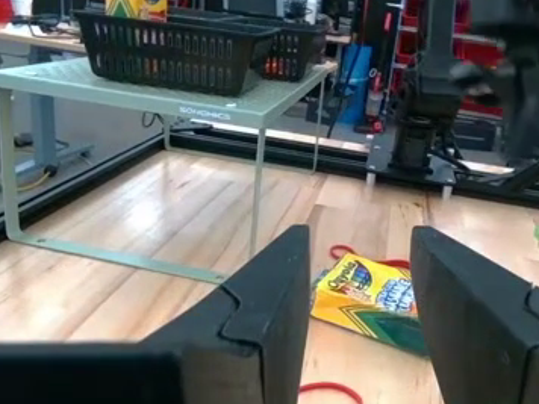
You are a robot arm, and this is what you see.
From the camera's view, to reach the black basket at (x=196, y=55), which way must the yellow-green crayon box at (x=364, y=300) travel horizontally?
left
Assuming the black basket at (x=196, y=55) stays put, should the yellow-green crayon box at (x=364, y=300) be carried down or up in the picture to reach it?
up
